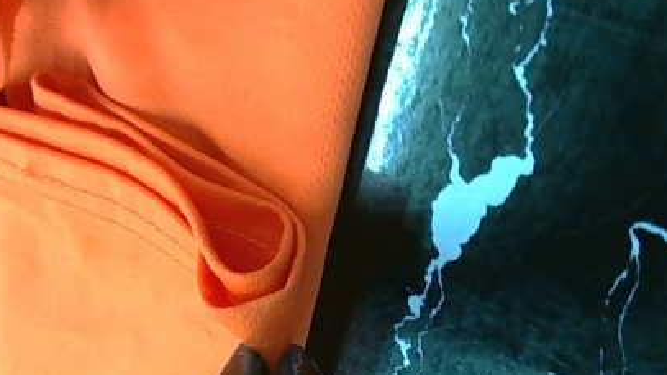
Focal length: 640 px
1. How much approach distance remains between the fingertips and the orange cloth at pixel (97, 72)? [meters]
0.064
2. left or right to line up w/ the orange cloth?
left
